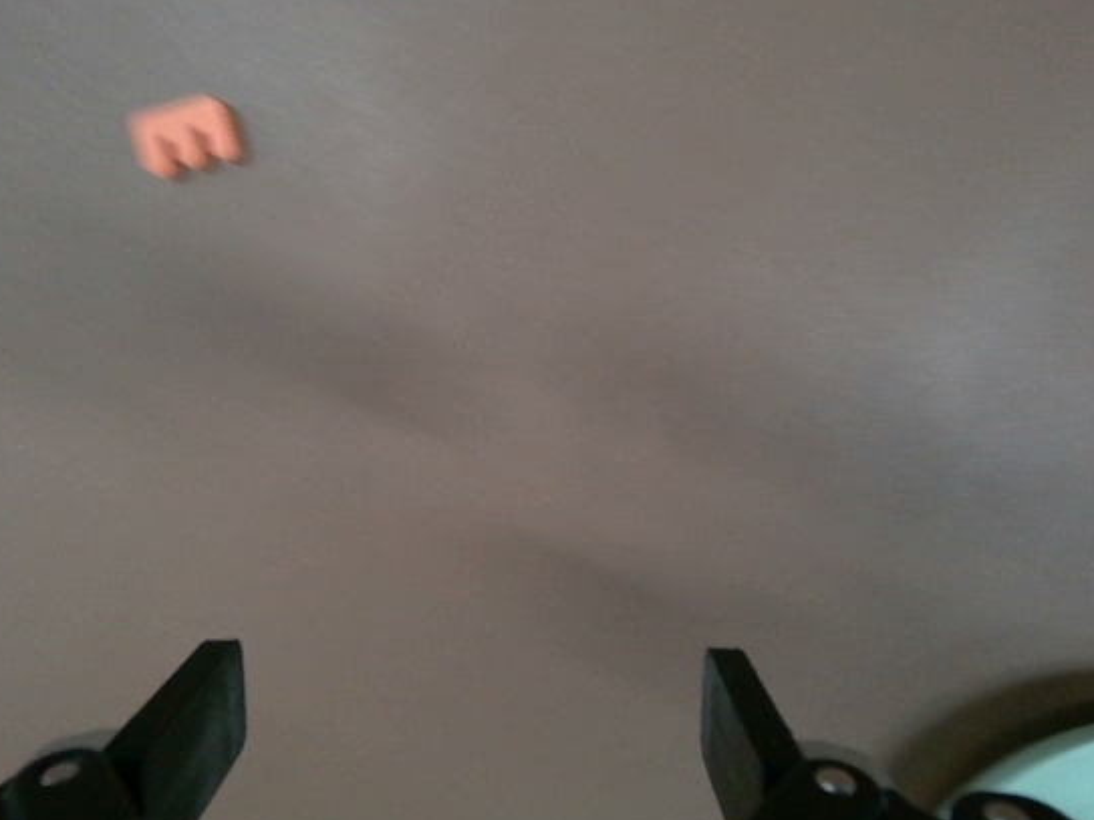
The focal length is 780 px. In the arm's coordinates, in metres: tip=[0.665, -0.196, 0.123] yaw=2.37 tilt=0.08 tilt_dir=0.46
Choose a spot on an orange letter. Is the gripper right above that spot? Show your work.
Orange letter: pixel (188, 138)
Going straight down, the gripper lands at: (505, 501)
Error right in the picture: about -0.105 m
Error up in the picture: about 0.131 m
Picture right, in the arm's axes = (cos(yaw), sin(yaw)) = (cos(2.37), sin(2.37)) = (-0.717, 0.697)
Picture up, in the arm's axes = (-sin(yaw), cos(yaw)) = (-0.697, -0.717)
Move = error right * picture right + error up * picture up = -0.105 * (-0.717, 0.697) + 0.131 * (-0.697, -0.717) = (-0.016, -0.167) m
Goal = tip + move = (0.665, -0.196) + (-0.016, -0.167) = (0.649, -0.363) m
Distance to move = sqrt((-0.016)^2 + (-0.167)^2) = 0.168 m
Lined up (within 0.02 m)? 0.168 >= 0.02, so no
